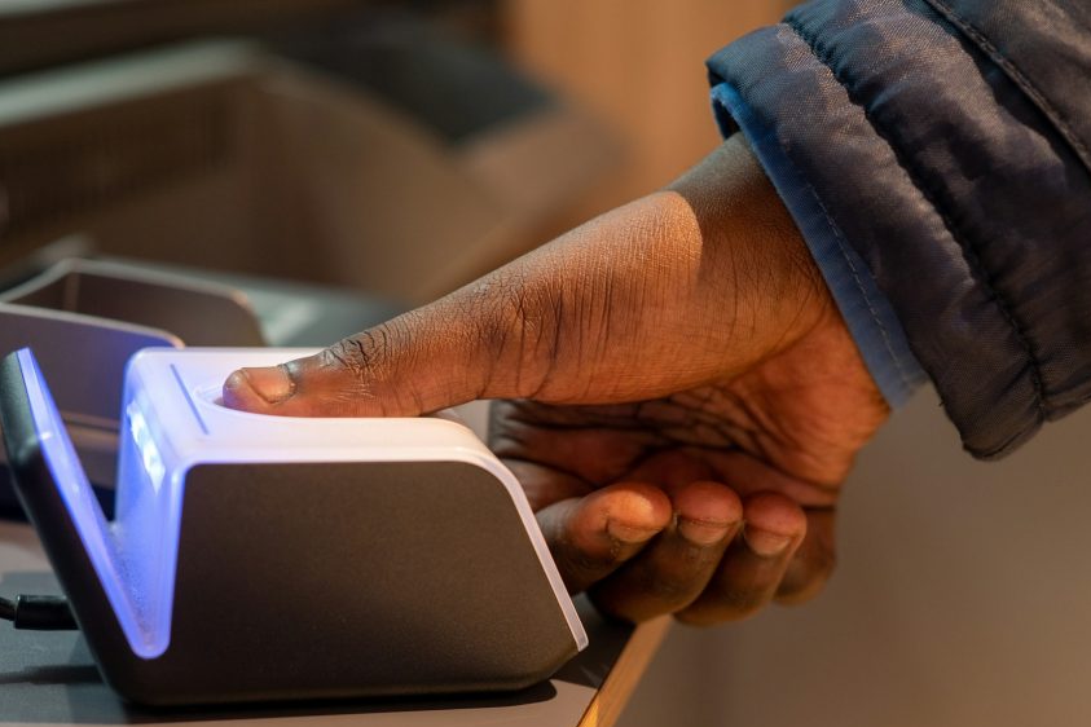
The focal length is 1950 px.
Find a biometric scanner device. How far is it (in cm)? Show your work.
Position in the image: (285, 547)
Endpoints: (14, 476), (580, 622)
Apparent span = sqrt((580 - 14)**2 + (622 - 476)**2) = 585 px
Actual span ~ 14.0 cm
Depth = focal length * actual span / apparent span = 1950 * 14.0 / 585 = 46.7 cm
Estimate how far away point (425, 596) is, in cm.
47.5
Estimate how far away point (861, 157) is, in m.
0.53
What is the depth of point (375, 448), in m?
0.47
